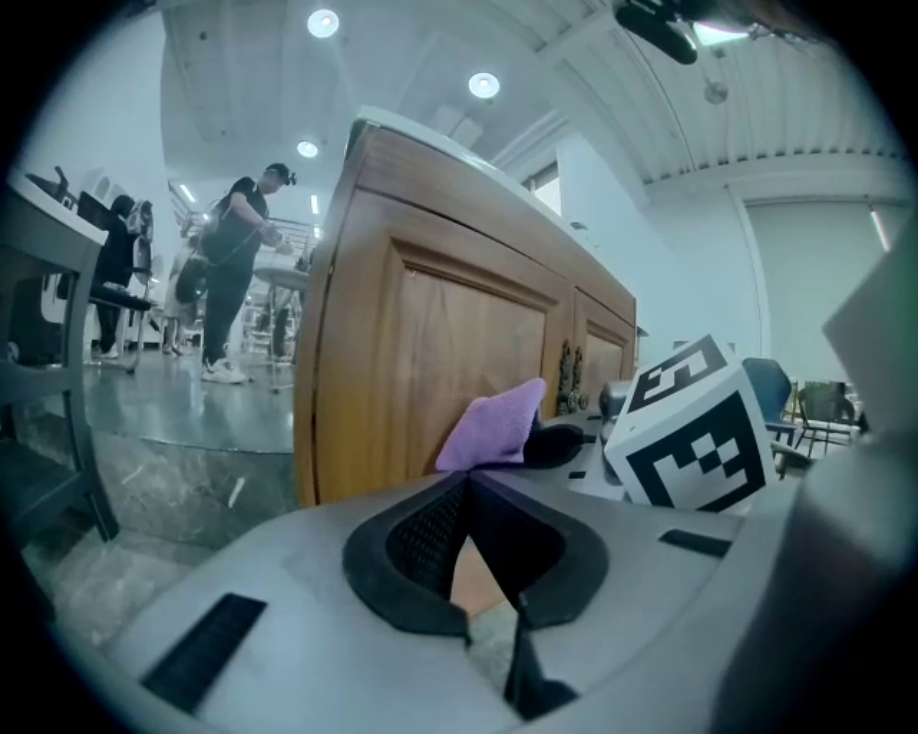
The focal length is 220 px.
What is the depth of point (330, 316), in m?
0.126
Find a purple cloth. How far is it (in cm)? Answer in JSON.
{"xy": [492, 429], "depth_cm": 15.6}
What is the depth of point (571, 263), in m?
0.260
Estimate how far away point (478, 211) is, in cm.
17.8
